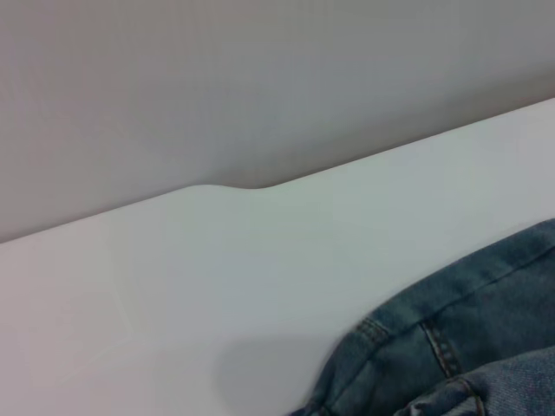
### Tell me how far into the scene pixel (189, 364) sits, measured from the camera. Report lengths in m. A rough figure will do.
0.32

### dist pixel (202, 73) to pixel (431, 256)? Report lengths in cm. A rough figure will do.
19

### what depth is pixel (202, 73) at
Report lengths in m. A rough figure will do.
0.33

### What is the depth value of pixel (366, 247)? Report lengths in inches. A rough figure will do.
14

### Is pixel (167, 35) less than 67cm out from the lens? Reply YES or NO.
YES

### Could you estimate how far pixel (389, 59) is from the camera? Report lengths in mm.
374

